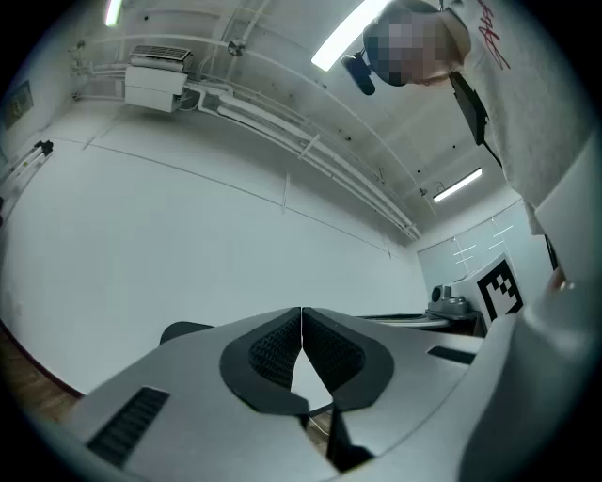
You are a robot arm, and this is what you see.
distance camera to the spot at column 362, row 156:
2534 mm
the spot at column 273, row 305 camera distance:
1093 mm
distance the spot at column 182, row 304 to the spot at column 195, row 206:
786 mm
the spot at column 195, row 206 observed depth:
1040 mm
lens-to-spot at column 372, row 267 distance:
2083 mm
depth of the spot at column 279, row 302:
1133 mm
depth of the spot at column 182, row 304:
746 mm
